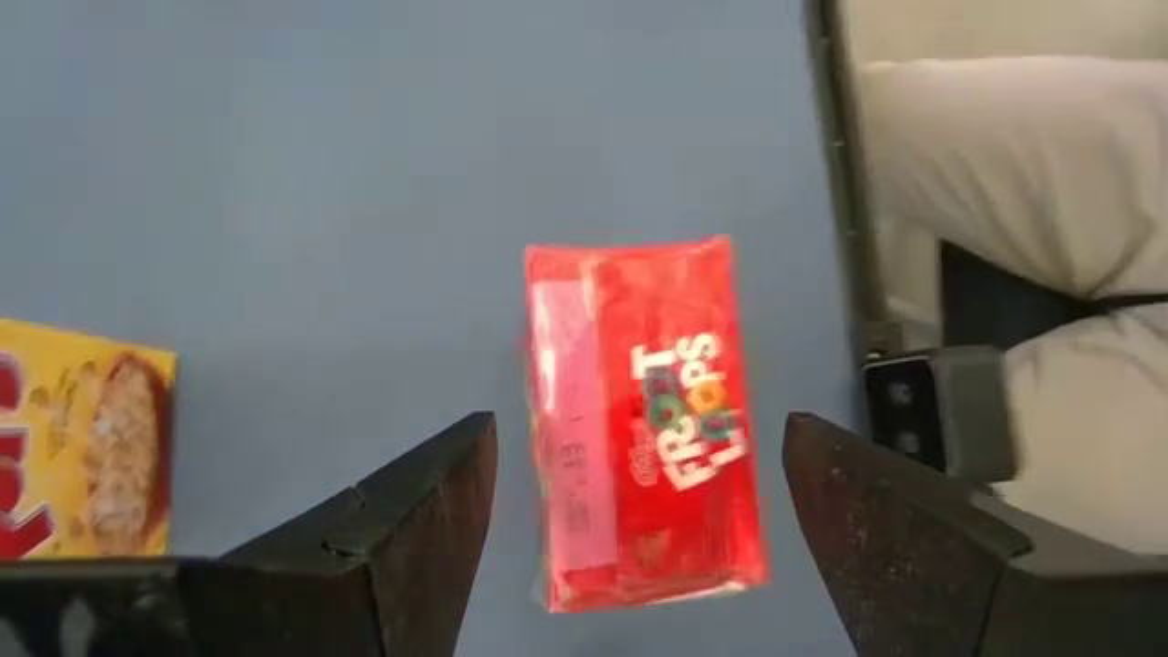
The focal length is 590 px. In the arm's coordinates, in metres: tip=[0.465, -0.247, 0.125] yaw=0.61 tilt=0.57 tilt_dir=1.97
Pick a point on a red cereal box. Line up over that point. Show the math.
Red cereal box: at (637, 420)
Spot straight below the gripper: (643, 437)
Error right in the image ≈ -0.002 m
Error up in the image ≈ 0.003 m
Image right, in the arm's axes = (cos(yaw), sin(yaw)) = (cos(0.61), sin(0.61)) = (0.820, 0.573)
Image up, in the arm's axes = (-sin(yaw), cos(yaw)) = (-0.573, 0.820)
Move = error right × image right + error up × image up = -0.002 × (0.820, 0.573) + 0.003 × (-0.573, 0.820) = (-0.003, 0.001) m
New position = tip + move = (0.465, -0.247) + (-0.003, 0.001) = (0.462, -0.246) m
Distance to move = √((-0.003)² + 0.001²) = 0.003 m
Lined up to begin with (within 0.02 m)? 0.003 < 0.02, so yes
